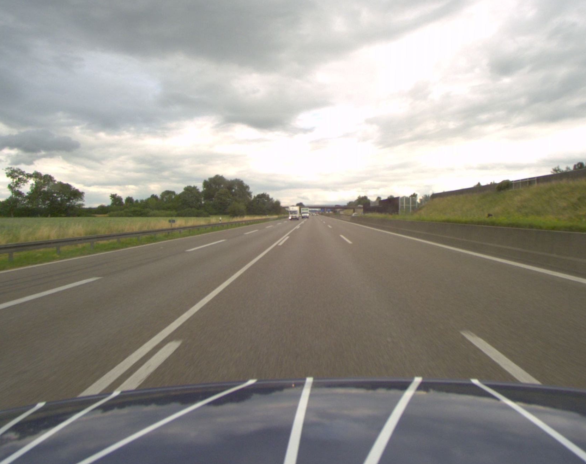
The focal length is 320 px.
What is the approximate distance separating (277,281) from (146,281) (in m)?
3.51

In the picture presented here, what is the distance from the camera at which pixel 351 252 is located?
12.9m

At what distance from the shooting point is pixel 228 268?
1016cm

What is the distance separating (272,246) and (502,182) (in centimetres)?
6266

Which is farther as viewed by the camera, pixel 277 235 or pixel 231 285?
pixel 277 235

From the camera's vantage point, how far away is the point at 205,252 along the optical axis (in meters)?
14.7

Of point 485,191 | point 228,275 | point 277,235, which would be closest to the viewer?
point 228,275

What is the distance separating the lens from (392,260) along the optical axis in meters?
10.5

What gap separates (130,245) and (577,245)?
18.9 meters

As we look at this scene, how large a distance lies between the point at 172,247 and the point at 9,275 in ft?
23.9

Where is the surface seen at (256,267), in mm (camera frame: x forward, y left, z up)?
(10216, 1122, -1093)

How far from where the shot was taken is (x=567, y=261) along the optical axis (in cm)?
753

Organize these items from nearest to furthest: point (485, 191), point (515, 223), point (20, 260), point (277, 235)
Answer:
point (515, 223) < point (20, 260) < point (277, 235) < point (485, 191)

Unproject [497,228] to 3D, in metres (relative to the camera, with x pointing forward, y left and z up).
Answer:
(10.94, -7.22, 0.12)

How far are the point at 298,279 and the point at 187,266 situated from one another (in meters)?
4.53

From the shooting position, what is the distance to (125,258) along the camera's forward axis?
1333cm

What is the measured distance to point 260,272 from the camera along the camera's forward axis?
9.22m

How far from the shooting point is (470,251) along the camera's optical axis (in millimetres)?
11966

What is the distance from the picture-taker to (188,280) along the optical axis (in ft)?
28.3

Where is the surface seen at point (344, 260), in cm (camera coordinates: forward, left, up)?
(1094, -177, -95)

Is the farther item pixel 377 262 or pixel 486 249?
pixel 486 249

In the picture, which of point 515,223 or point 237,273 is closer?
point 237,273

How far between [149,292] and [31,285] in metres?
3.72
